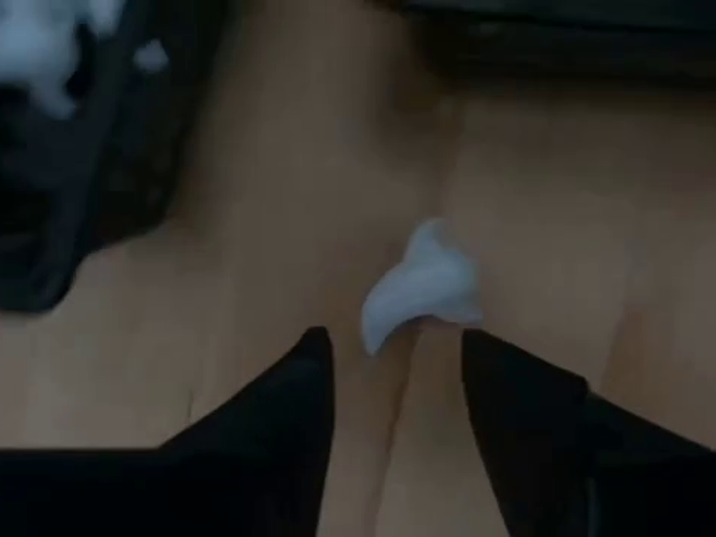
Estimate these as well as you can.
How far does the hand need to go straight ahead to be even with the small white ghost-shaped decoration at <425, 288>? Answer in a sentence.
Ignoring sideways offset, the small white ghost-shaped decoration at <425, 288> is ahead of the fingertips along the gripper's axis by 9 millimeters.
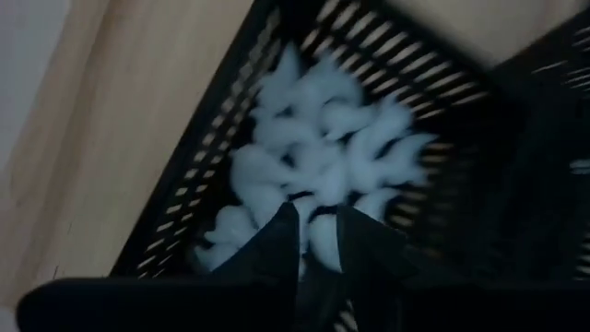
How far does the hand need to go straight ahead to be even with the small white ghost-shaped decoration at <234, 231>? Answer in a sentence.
Ignoring sideways offset, the small white ghost-shaped decoration at <234, 231> is ahead of the fingertips along the gripper's axis by 21 millimeters.
